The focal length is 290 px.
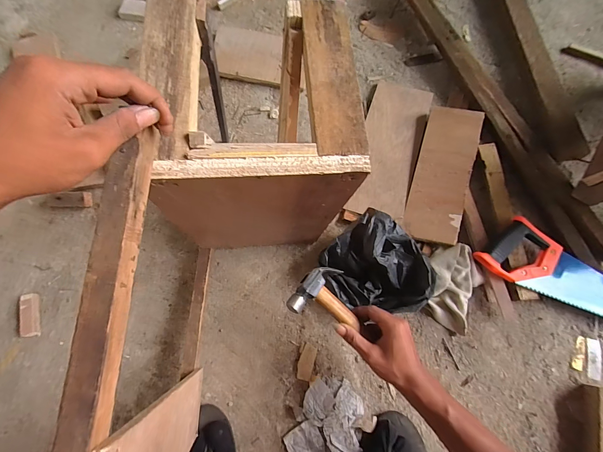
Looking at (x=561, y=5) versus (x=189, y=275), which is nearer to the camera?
(x=189, y=275)

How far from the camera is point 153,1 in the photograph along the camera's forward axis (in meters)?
0.311

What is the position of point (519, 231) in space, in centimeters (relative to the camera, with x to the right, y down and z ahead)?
(40.3, 1.1, 54.1)

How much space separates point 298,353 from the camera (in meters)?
0.535

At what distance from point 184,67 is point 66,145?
0.530 feet

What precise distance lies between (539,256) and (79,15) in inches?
48.19

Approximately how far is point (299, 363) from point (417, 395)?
0.707ft

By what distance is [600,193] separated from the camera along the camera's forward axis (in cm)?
54.5

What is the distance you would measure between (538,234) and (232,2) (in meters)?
0.896

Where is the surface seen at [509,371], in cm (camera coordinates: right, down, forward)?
(37.2, 26.0, 52.4)

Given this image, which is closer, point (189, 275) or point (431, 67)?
point (189, 275)

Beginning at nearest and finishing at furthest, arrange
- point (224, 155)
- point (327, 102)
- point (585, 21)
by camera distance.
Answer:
point (224, 155) → point (327, 102) → point (585, 21)

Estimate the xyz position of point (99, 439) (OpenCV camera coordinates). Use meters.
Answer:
(-0.132, 0.140, 0.192)

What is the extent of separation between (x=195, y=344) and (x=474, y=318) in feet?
1.656

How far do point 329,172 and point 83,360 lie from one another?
236mm

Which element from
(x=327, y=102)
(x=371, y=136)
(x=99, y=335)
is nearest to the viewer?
(x=99, y=335)

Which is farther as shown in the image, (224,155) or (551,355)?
(551,355)

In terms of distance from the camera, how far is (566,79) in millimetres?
702

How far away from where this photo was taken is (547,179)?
58.4cm

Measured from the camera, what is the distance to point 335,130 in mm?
292

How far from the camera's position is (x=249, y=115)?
26.68 inches

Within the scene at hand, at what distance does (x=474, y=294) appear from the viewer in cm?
55.8

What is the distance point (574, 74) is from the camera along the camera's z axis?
69.8 centimetres
